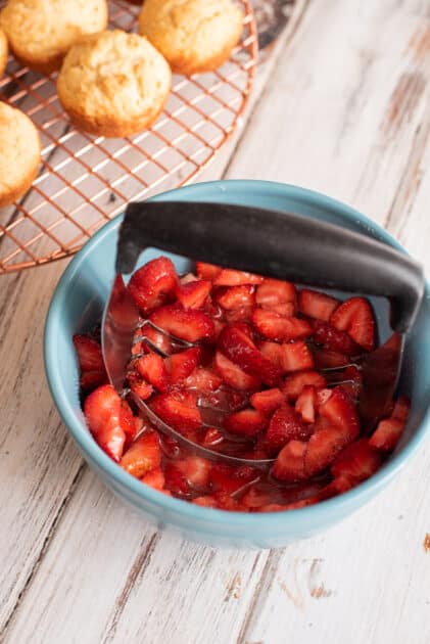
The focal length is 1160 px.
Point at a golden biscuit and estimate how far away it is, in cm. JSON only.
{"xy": [113, 84], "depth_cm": 62.4}
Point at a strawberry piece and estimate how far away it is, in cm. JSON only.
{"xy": [105, 420], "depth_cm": 51.7}
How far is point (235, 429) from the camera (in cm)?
53.7
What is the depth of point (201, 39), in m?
0.659
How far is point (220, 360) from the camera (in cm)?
54.6
